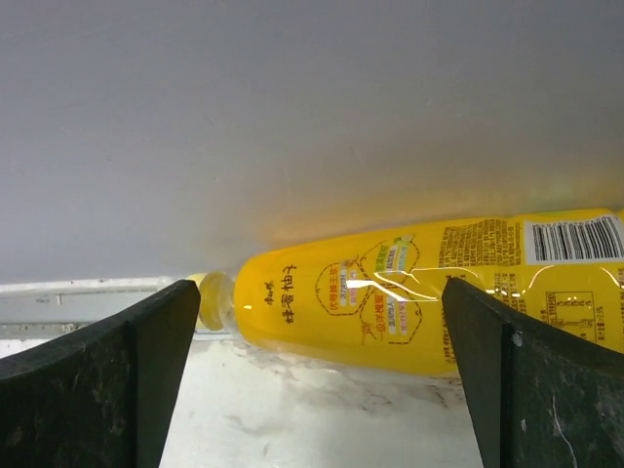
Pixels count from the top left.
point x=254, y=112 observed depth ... 13.3 centimeters
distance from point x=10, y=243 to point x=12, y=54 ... 16.9 centimeters
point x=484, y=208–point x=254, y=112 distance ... 9.6 centimeters
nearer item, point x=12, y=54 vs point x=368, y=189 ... Point x=12, y=54
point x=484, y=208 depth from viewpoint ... 16.5 centimeters
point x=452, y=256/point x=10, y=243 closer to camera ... Point x=452, y=256
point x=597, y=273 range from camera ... 12.2 centimeters
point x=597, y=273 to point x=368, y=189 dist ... 8.2 centimeters
